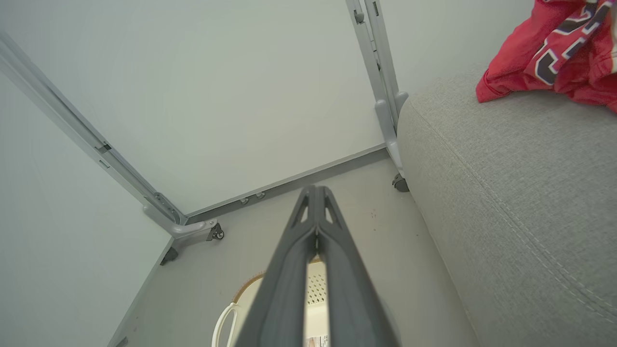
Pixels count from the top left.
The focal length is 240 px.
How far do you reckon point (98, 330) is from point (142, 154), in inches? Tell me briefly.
Straight-line distance, point (98, 330) to point (142, 154): 22.8 in.
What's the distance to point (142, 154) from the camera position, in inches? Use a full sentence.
Judging by eye, point (142, 154) is 35.2 in from the camera.
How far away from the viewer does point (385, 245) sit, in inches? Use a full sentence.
The z-distance from the camera to point (385, 245) is 24.4 in.
